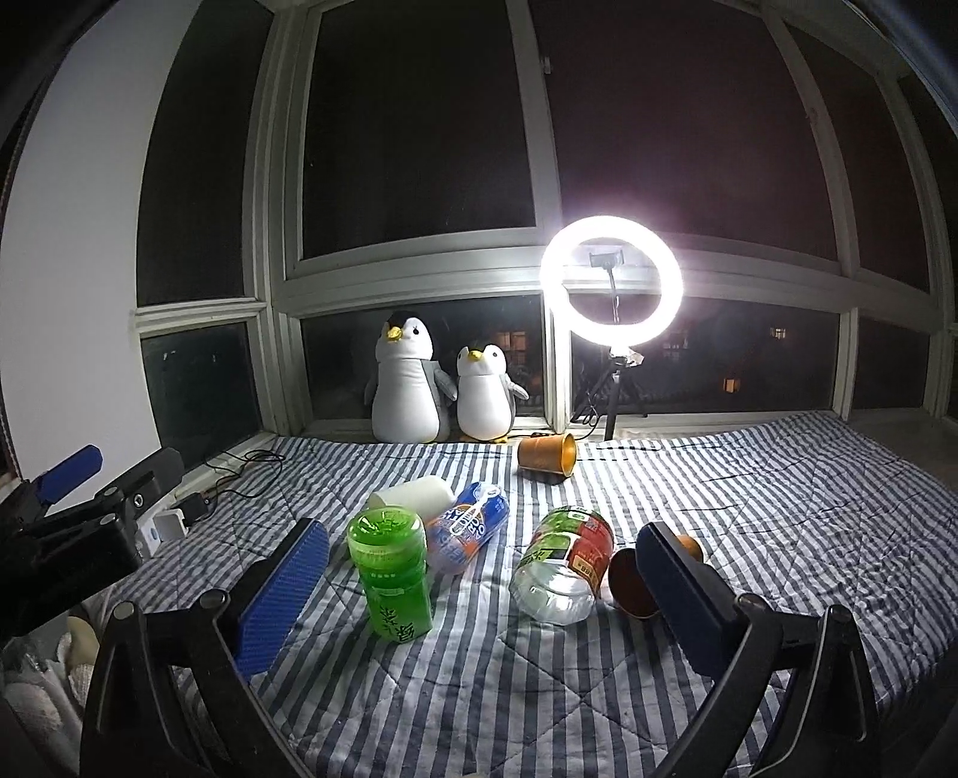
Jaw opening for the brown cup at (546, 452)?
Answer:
~5.8 cm
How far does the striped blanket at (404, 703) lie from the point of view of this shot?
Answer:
~21.9 cm
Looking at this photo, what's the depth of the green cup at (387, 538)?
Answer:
~26.9 cm
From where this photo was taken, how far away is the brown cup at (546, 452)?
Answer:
~57.4 cm
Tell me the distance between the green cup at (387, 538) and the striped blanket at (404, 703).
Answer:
~13.9 cm
